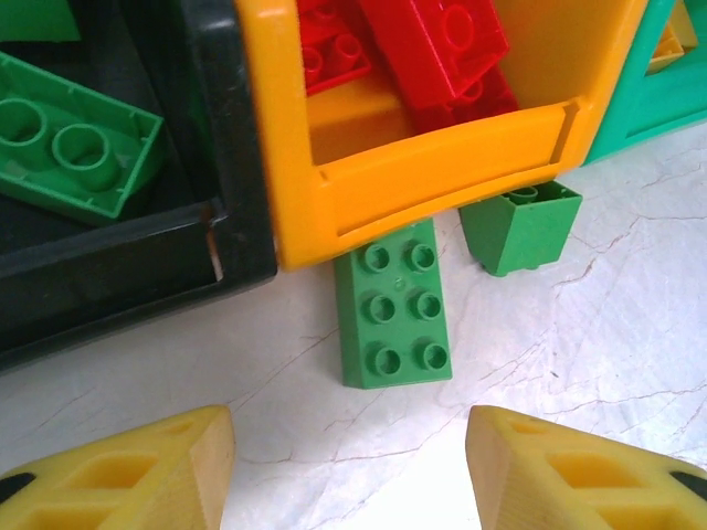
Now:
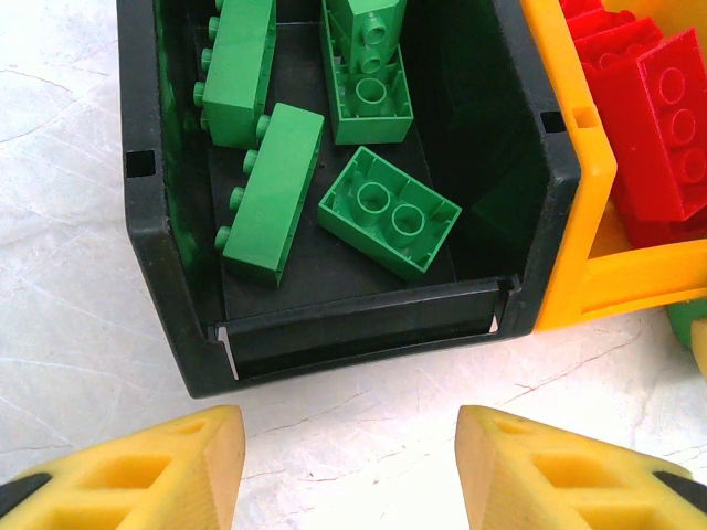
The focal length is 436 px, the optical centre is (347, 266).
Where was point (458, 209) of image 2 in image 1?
[158, 119]
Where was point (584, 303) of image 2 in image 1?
[339, 221]
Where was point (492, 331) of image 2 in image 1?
[218, 280]
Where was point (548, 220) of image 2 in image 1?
[215, 101]
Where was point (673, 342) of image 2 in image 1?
[482, 251]
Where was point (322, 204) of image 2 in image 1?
out of view
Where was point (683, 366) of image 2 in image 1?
[493, 276]
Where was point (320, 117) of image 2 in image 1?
out of view
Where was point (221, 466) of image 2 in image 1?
on the gripper
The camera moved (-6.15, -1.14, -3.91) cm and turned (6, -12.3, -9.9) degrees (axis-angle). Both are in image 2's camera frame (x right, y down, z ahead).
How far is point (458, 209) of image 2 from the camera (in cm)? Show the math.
In image 1: (158, 119)
Lens distortion: small
Without the rotation = (158, 119) rotated by (-6, 12.3, 9.9) degrees = (286, 156)
Disparity in x = 286 − 458 = -172 px
Pixels from centre = 286 − 347 = -61 px
Depth = (focal length × move right − pixels from centre × move ahead) ÷ disparity = (436 × (-6.15) − (-61) × (-3.91)) ÷ (-172) = (-2681.4 − 238.51) ÷ (-172) = -2919.91 ÷ (-172) = 17.0 cm
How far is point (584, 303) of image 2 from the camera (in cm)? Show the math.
In image 1: (339, 221)
Lens distortion: small
Without the rotation = (339, 221) rotated by (-6, 12.3, 9.9) degrees = (437, 274)
Disparity in x = 437 − 584 = -147 px
Pixels from centre = 437 − 347 = 90 px
Depth = (focal length × move right − pixels from centre × move ahead) ÷ disparity = (436 × (-6.15) − 90 × (-3.91)) ÷ (-147) = (-2681.4 − (-351.9)) ÷ (-147) = -2329.5 ÷ (-147) = 15.8 cm
